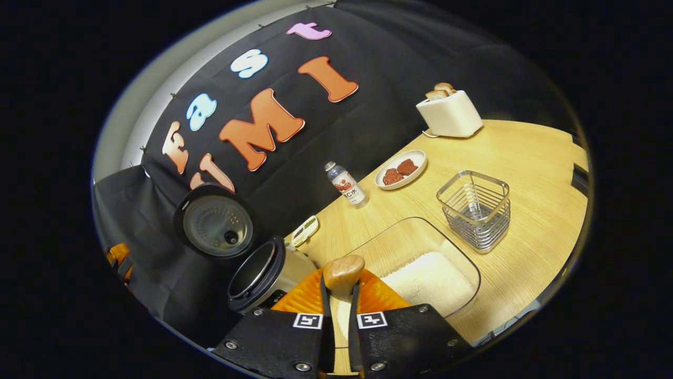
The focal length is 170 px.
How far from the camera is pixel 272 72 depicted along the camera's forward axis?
538mm

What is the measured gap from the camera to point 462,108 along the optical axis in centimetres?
32.2

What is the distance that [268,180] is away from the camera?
29.96 inches

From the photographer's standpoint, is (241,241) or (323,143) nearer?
(241,241)

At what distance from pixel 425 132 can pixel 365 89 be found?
352 mm

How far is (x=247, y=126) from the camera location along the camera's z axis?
0.638 metres

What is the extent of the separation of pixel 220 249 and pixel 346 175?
0.490m

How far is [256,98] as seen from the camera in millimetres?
584

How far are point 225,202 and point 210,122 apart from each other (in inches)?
24.80

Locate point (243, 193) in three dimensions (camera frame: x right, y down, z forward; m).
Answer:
(-0.500, -0.001, 0.784)

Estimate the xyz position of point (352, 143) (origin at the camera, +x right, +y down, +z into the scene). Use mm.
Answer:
(63, -252, 708)

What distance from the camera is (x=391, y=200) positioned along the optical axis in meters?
0.476

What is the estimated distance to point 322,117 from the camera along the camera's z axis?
0.654m

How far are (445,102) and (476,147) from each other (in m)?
0.174

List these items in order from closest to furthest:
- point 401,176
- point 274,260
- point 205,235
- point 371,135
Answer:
point 274,260 → point 205,235 → point 401,176 → point 371,135

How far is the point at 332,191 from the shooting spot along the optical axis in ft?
2.624

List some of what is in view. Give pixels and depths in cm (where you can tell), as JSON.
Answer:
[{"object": "white toaster", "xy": [449, 113], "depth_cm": 36.2}, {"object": "wire chopstick holder", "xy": [476, 210]}, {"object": "wooden spoon", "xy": [343, 270], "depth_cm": 10.4}, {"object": "small bottle", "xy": [347, 184], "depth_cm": 52.6}, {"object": "clear glass dish", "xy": [462, 263]}, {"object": "rice cooker", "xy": [263, 276], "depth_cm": 25.1}]

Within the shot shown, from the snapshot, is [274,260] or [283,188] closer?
[274,260]
